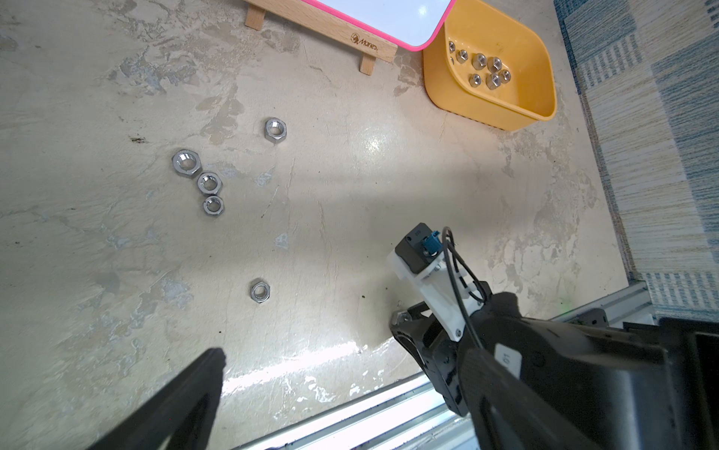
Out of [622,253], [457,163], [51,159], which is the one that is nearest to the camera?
[51,159]

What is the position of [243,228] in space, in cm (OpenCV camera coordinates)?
(-11.0, 1.1, 26.7)

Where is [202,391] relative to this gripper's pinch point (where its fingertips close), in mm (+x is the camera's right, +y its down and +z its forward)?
(-46, 0, -17)

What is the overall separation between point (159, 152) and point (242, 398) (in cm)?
23.8

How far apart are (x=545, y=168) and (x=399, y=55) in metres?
0.360

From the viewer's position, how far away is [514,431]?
71 mm

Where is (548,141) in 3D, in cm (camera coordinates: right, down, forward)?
(41.3, -14.9, 51.6)

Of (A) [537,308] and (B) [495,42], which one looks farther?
(B) [495,42]

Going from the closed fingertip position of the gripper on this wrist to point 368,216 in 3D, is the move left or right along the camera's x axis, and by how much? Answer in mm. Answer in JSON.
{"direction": "right", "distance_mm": 26}

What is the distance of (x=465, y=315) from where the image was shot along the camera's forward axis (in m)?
0.190

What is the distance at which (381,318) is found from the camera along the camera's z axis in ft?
1.014

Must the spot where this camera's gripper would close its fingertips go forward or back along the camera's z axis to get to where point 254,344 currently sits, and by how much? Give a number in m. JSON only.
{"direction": "forward", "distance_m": 0.158}

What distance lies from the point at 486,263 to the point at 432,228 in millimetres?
111

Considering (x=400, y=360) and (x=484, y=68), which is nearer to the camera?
(x=400, y=360)

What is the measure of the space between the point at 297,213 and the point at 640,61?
0.796 m

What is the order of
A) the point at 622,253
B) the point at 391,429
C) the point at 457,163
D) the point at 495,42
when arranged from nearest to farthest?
the point at 391,429 → the point at 457,163 → the point at 495,42 → the point at 622,253

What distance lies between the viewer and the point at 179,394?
6.9 cm

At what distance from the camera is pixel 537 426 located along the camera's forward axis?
2.64 inches

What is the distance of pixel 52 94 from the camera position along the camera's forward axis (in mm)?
225

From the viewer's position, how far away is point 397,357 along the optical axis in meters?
0.309

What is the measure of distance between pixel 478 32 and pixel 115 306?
60.4cm

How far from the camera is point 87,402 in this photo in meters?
0.201

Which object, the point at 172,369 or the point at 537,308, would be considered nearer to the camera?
the point at 172,369

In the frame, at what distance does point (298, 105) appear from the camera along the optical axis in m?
0.315

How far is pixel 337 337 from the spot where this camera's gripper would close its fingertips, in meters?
0.205

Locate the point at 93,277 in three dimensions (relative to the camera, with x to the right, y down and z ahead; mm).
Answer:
(-218, 47, 215)

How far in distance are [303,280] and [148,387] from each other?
15.6 cm
